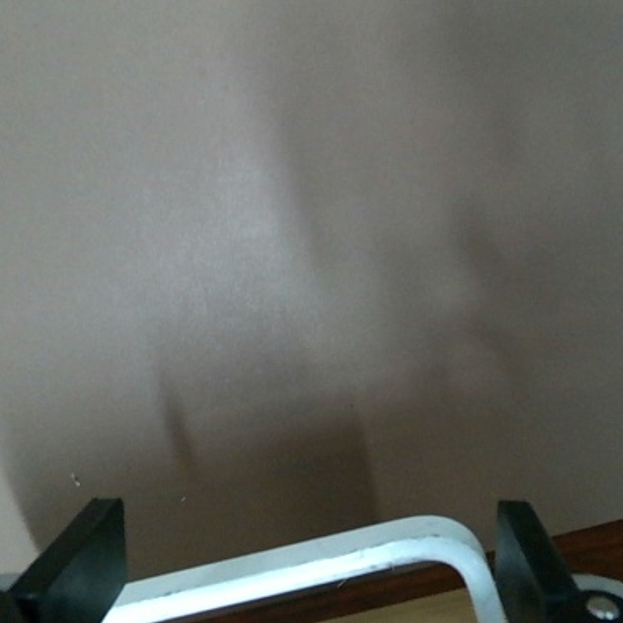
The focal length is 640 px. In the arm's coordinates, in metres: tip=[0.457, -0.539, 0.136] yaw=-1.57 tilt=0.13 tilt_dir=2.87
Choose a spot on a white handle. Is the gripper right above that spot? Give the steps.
White handle: pixel (429, 538)
Spot straight below the gripper: (340, 341)
Offset right in the picture ≈ 0.031 m
Offset up in the picture ≈ -0.011 m
Picture right, in the arm's axes = (cos(yaw), sin(yaw)) = (cos(-1.57), sin(-1.57)) = (0.001, -1.000)
Picture up, in the arm's axes = (-sin(yaw), cos(yaw)) = (1.000, 0.001)
Move = offset right × picture right + offset up × picture up = 0.031 × (0.001, -1.000) + (-0.011) × (1.000, 0.001) = (-0.011, -0.031) m
Target = tip + move = (0.457, -0.539) + (-0.011, -0.031) = (0.446, -0.570) m
Distance to move = √((-0.011)² + (-0.031)²) = 0.033 m
Lined up (within 0.02 m)? 0.033 ≥ 0.02, so no
